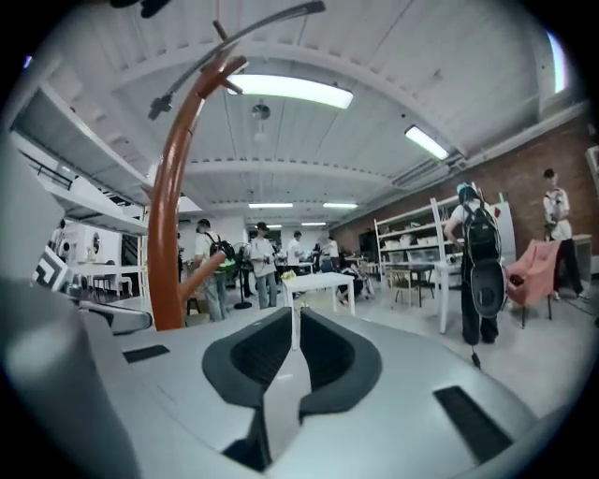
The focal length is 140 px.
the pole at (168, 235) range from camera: 0.4 ft
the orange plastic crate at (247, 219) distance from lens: not in this picture
